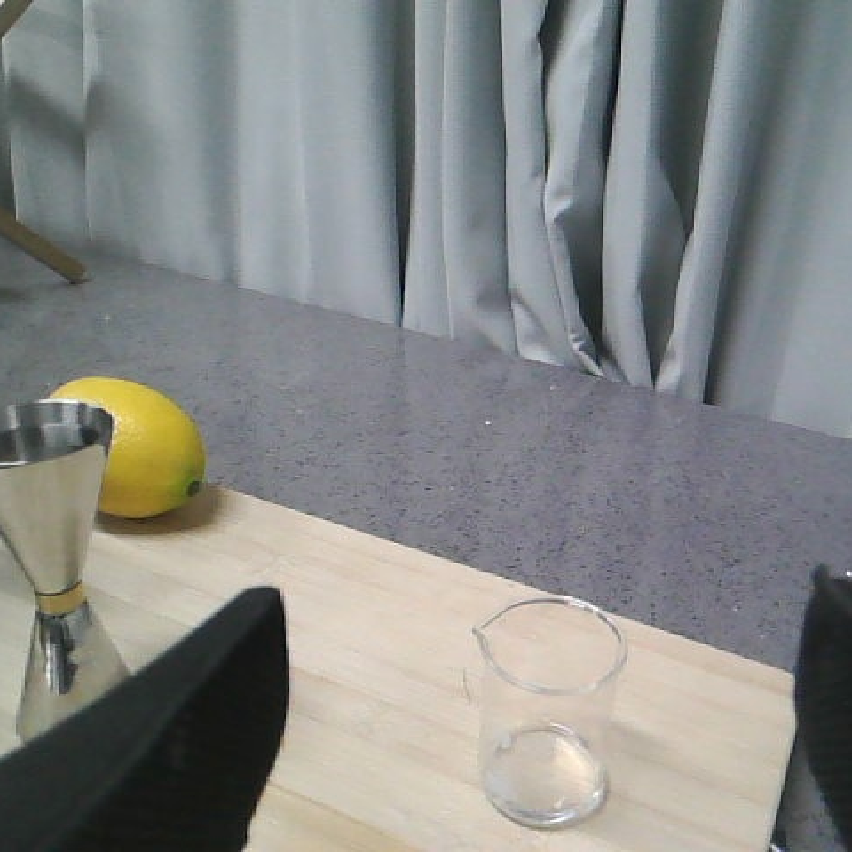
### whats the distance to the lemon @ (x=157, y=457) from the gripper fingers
around 34.6cm

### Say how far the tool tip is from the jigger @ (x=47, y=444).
around 24.7cm

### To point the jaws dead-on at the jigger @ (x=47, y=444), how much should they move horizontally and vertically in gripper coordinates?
left 16.9cm; down 4.4cm

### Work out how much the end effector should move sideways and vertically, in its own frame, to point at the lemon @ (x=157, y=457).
left 18.3cm; down 9.4cm

